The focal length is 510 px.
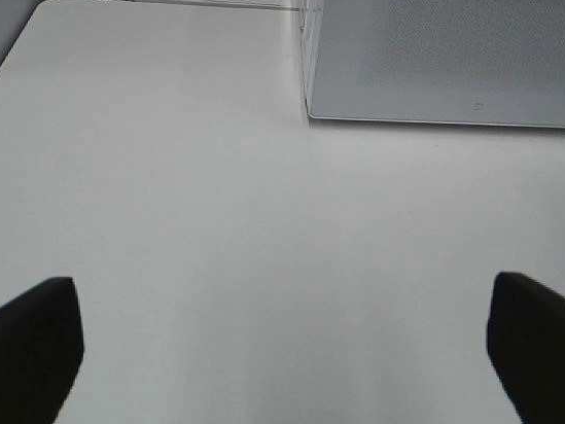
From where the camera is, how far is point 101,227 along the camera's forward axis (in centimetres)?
43.0

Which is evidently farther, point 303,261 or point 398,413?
point 303,261

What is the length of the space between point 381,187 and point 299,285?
0.129m

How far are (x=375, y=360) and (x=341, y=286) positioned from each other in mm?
62

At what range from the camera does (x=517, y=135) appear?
1.698ft

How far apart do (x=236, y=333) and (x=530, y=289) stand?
11.38 inches

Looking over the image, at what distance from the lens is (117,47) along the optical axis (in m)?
0.597

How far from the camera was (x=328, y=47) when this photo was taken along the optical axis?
44.1 centimetres

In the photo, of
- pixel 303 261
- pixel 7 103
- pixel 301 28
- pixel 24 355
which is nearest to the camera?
pixel 24 355

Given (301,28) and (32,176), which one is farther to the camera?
(301,28)

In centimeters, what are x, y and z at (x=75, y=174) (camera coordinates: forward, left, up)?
(46.8, 18.9, 3.5)

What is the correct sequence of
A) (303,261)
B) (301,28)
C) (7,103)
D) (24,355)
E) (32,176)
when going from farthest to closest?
1. (301,28)
2. (7,103)
3. (32,176)
4. (303,261)
5. (24,355)

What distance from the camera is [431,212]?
0.451 metres

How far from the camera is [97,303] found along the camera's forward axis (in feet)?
1.267

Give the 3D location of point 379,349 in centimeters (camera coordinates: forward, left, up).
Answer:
(37.0, -6.9, -9.8)

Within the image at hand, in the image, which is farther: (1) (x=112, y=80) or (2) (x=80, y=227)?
(1) (x=112, y=80)

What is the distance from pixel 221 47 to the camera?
60.4 cm

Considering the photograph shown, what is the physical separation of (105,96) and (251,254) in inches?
10.18

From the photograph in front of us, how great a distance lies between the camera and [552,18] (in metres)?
0.421

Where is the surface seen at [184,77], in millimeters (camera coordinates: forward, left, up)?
(565, 110, 151)

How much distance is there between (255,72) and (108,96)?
0.534 ft

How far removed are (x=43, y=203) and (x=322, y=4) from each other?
0.292 metres

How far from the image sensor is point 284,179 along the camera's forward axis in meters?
0.472
